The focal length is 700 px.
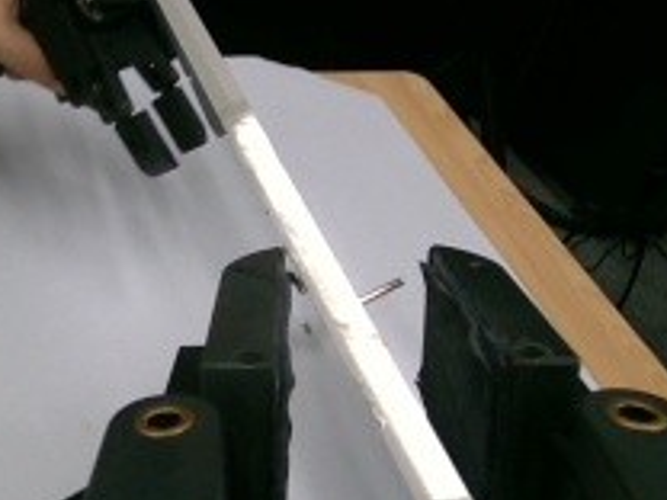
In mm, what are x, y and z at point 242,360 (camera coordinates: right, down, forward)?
(-10, 12, 74)

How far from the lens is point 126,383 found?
15.32 inches

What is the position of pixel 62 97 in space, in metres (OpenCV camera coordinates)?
(-0.161, -0.091, 0.406)

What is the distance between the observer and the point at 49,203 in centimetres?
46.2

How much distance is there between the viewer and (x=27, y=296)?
16.07 inches

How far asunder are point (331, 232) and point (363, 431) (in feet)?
0.54

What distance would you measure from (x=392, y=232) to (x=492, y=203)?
0.439ft

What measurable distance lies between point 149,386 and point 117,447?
345mm

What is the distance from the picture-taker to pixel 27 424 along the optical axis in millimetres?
355

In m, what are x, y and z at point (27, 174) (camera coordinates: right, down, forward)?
(-0.213, -0.052, 0.474)

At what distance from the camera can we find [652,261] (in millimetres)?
1767

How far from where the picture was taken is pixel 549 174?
1.84m

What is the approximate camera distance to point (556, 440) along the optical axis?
0.07 m

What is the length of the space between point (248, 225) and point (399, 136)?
0.20 metres

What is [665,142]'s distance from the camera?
157.4 cm

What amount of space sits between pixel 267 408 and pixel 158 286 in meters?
0.39

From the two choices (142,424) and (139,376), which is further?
(139,376)

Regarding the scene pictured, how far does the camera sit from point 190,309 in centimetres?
43.9

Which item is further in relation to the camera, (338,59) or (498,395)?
(338,59)

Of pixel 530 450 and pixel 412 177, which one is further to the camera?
pixel 412 177

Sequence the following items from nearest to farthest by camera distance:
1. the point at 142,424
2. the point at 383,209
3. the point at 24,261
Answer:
the point at 142,424 < the point at 24,261 < the point at 383,209

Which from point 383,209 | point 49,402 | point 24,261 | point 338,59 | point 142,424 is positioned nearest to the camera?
point 142,424
